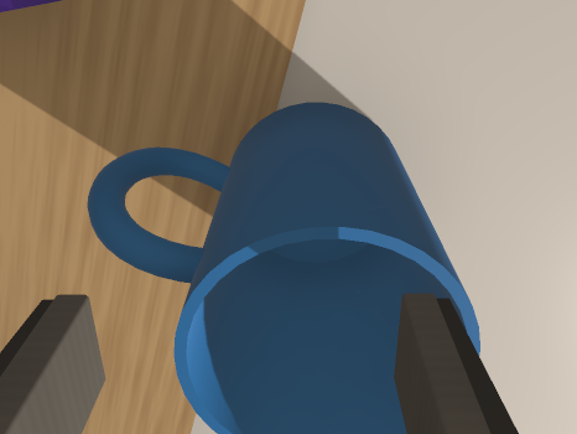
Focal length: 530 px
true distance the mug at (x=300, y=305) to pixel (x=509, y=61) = 12.5 centimeters
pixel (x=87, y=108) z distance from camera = 21.5 centimeters
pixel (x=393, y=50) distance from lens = 20.4 centimeters
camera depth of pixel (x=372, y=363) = 17.4 centimeters
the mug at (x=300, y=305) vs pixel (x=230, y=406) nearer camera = pixel (x=230, y=406)
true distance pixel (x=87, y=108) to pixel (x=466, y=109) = 15.2 centimeters
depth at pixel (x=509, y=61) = 20.5 centimeters
